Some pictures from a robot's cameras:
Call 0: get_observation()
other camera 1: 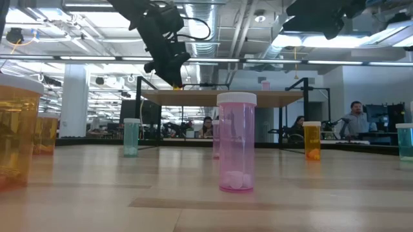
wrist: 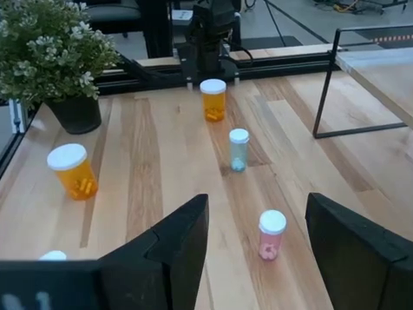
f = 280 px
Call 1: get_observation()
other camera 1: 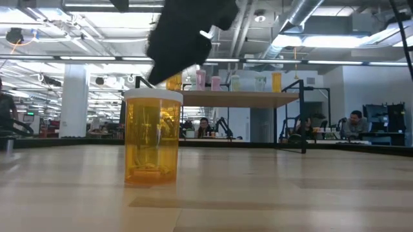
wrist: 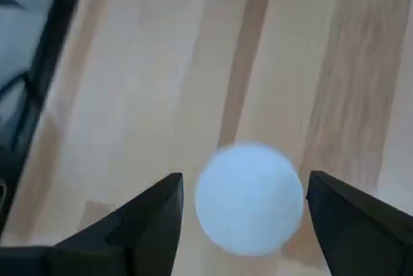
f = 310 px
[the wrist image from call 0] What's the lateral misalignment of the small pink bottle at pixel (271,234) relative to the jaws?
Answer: Lining my fingers up with the small pink bottle at pixel (271,234) takes a sideways move of 2.7 centimetres to the right.
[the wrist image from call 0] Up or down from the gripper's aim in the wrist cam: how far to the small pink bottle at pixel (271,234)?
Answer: Relative to where the jaws point in the wrist view, the small pink bottle at pixel (271,234) is 11.3 centimetres down.
